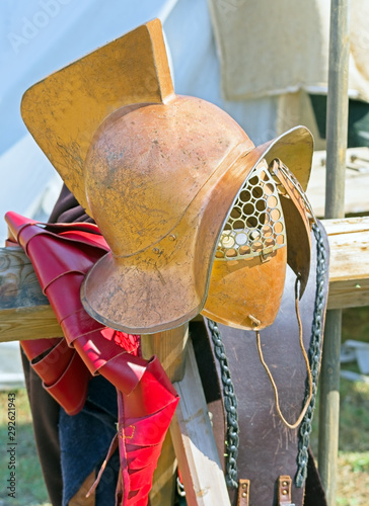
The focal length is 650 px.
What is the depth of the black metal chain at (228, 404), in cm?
129.7
